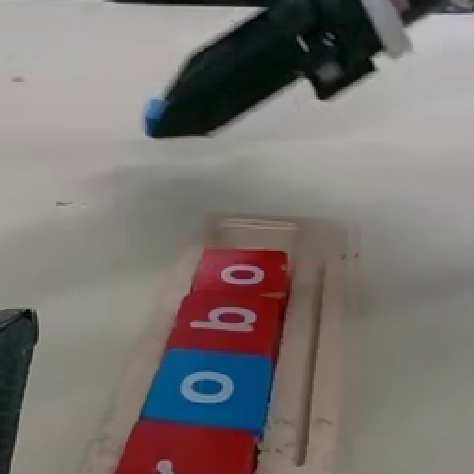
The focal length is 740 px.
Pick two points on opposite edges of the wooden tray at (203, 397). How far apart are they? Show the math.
Physical span: about 6.7 cm
Edges: (118, 390), (339, 410)
Apparent span = sqrt((339 - 118)^2 + (410 - 390)^2) = 222 px
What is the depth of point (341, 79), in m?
0.31
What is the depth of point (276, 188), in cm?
36.6
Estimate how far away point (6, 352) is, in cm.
9.1
